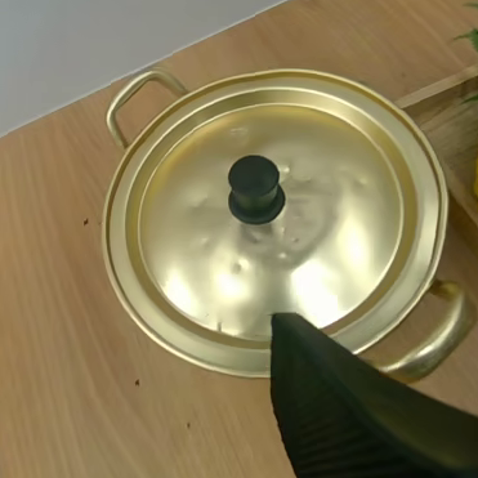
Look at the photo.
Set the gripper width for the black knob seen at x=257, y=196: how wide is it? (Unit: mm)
23 mm
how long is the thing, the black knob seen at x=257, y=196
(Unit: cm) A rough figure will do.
3 cm
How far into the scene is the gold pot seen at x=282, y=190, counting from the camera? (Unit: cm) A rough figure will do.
25 cm
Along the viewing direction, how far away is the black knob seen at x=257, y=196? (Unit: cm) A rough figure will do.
23 cm
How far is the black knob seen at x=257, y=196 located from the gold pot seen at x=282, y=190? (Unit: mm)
30 mm
